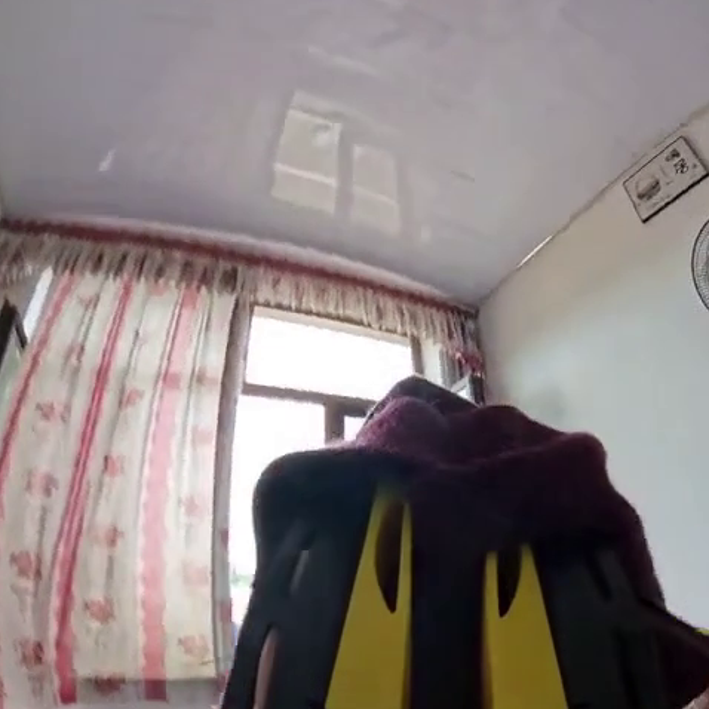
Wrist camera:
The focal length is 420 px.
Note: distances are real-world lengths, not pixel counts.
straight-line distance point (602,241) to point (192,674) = 359 cm
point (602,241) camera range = 235 cm
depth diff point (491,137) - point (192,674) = 44 cm
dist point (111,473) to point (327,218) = 210 cm
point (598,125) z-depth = 201 cm
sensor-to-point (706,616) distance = 114 cm
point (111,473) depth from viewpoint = 222 cm
